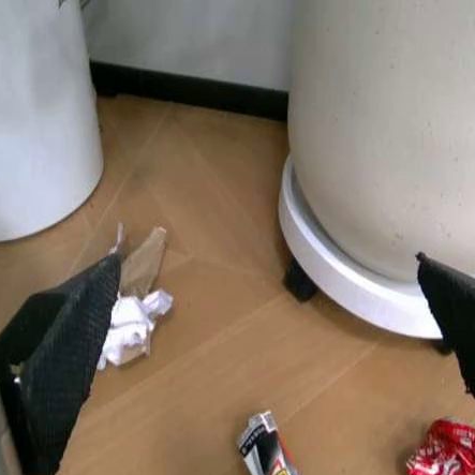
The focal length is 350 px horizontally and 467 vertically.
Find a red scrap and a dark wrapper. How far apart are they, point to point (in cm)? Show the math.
Red scrap: pixel (449, 456), depth ≈ 40.6 cm
Dark wrapper: pixel (267, 461), depth ≈ 41.9 cm
Offset across the image ≈ 21.4 cm
Depth offset = 41.9 − 40.6 = 1.3 cm
Straight-line distance = √(offset across the image² + depth offset²) = √(21.4² + 1.3²) = 21.4 cm
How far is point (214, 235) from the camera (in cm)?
67.5
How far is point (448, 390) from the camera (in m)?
0.504
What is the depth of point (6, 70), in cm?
51.5
